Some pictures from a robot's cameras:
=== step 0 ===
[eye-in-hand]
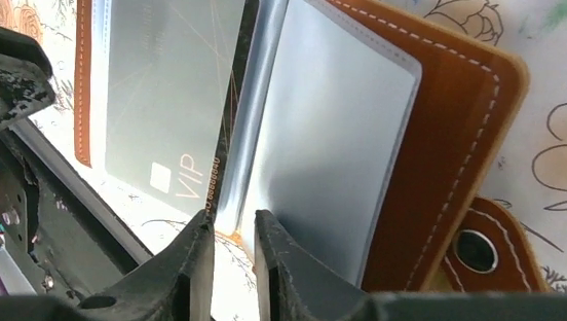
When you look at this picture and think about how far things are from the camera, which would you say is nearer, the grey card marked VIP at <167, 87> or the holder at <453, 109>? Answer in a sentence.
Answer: The holder is in front.
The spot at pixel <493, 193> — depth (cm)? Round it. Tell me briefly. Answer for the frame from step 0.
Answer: Roughly 12 centimetres.
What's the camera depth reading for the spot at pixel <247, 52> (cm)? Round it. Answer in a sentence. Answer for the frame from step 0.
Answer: I'd estimate 14 centimetres.
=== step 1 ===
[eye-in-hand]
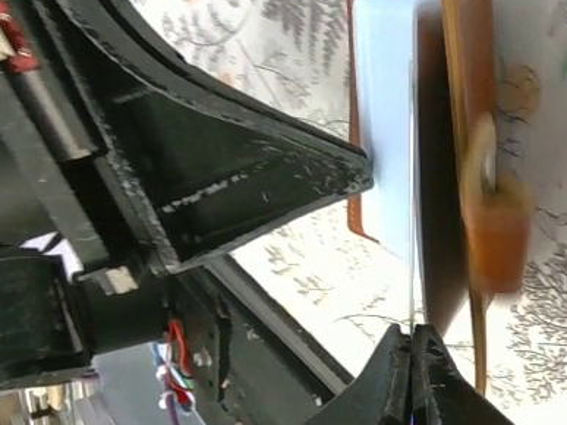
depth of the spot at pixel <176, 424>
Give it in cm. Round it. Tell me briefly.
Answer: Close to 54 centimetres.
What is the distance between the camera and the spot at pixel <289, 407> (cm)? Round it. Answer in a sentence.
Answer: I'd estimate 37 centimetres.
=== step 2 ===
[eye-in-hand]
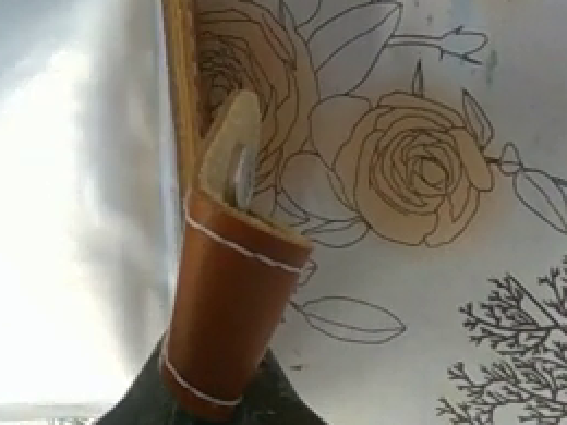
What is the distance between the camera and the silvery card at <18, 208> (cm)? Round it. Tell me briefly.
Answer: About 18 centimetres.
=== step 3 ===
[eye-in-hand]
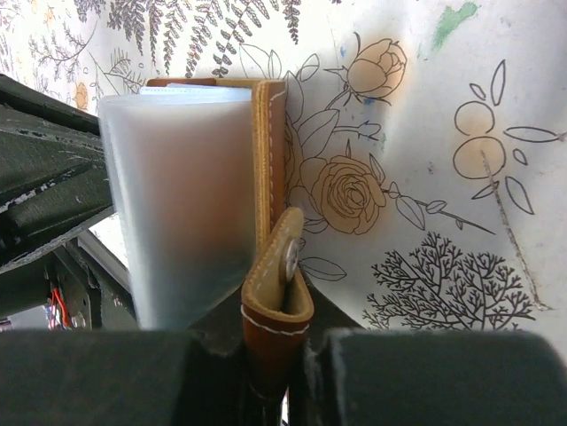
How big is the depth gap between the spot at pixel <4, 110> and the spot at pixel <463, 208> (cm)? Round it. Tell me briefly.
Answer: 3 centimetres behind.
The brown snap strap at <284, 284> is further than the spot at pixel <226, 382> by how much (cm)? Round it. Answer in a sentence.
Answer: That's about 5 centimetres.
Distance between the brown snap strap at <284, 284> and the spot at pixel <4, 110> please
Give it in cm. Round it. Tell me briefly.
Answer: About 12 centimetres.
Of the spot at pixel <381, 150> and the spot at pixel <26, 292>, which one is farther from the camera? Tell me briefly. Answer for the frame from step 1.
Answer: The spot at pixel <26, 292>.
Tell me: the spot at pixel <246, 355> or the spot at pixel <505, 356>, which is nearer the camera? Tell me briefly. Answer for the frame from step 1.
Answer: The spot at pixel <505, 356>.
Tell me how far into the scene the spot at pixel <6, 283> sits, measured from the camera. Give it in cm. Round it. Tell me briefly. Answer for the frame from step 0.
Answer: 38 centimetres, roughly.
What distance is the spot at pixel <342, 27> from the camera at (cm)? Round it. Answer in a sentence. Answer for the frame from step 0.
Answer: It's roughly 11 centimetres from the lens.
